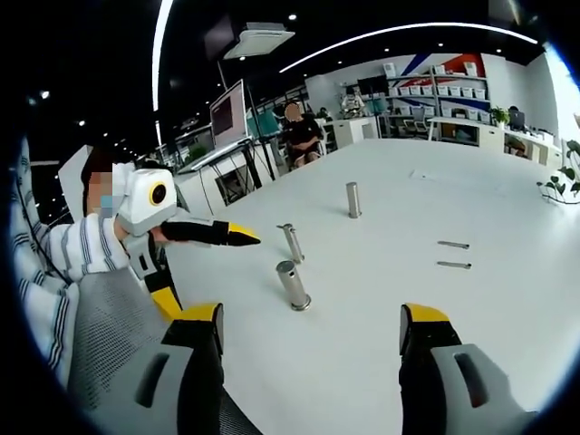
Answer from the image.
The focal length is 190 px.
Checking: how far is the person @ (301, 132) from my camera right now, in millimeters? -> Somewhere near 2188 millimeters.
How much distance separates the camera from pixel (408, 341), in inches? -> I'd say 2.5 inches.
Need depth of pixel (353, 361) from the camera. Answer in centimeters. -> 14.0 centimeters or so.
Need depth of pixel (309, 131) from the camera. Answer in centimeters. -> Maybe 221.6 centimeters.
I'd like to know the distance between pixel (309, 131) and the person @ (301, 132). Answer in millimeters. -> 109 millimeters or so.
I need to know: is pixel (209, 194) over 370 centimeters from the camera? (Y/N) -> N
